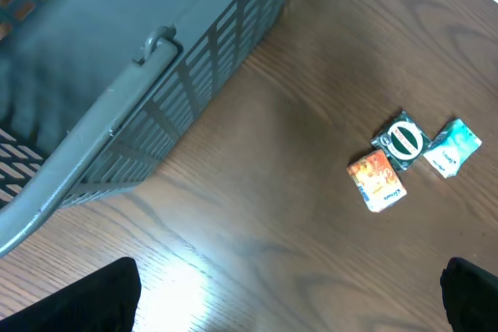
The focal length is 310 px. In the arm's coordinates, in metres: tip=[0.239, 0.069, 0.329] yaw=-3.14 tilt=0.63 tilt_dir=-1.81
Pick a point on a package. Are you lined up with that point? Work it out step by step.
Package: at (373, 173)
Where the gripper would land, going straight down: (244, 226)
Gap right in the image ~ 0.170 m
Gap up in the image ~ 0.075 m
Image right, in the arm's axes = (cos(yaw), sin(yaw)) = (cos(-3.14), sin(-3.14)) = (-1.000, -0.002)
Image up, in the arm's axes = (-sin(yaw), cos(yaw)) = (0.002, -1.000)
Move = gap right * image right + gap up * image up = 0.170 * (-1.000, -0.002) + 0.075 * (0.002, -1.000) = (-0.170, -0.075) m
New position = tip + move = (0.239, 0.069) + (-0.170, -0.075) = (0.069, -0.006) m
Distance to move = sqrt((-0.170)**2 + (-0.075)**2) = 0.186 m
Lined up (within 0.02 m)? 0.186 >= 0.02, so no
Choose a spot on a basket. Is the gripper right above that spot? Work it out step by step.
Basket: at (99, 147)
Where the gripper would land, going straight down: (244, 226)
Gap right in the image ~ -0.091 m
Gap up in the image ~ 0.054 m
Image right, in the arm's axes = (cos(yaw), sin(yaw)) = (cos(-3.14), sin(-3.14)) = (-1.000, -0.002)
Image up, in the arm's axes = (-sin(yaw), cos(yaw)) = (0.002, -1.000)
Move = gap right * image right + gap up * image up = -0.091 * (-1.000, -0.002) + 0.054 * (0.002, -1.000) = (0.091, -0.054) m
New position = tip + move = (0.239, 0.069) + (0.091, -0.054) = (0.330, 0.015) m
Distance to move = sqrt(0.091**2 + (-0.054)**2) = 0.106 m
Lined up (within 0.02 m)? 0.106 >= 0.02, so no
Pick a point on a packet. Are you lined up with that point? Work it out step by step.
Packet: at (402, 140)
Where the gripper would land, going straight down: (244, 226)
Gap right in the image ~ 0.220 m
Gap up in the image ~ 0.125 m
Image right, in the arm's axes = (cos(yaw), sin(yaw)) = (cos(-3.14), sin(-3.14)) = (-1.000, -0.002)
Image up, in the arm's axes = (-sin(yaw), cos(yaw)) = (0.002, -1.000)
Move = gap right * image right + gap up * image up = 0.220 * (-1.000, -0.002) + 0.125 * (0.002, -1.000) = (-0.220, -0.125) m
New position = tip + move = (0.239, 0.069) + (-0.220, -0.125) = (0.019, -0.056) m
Distance to move = sqrt((-0.220)**2 + (-0.125)**2) = 0.253 m
Lined up (within 0.02 m)? 0.253 >= 0.02, so no
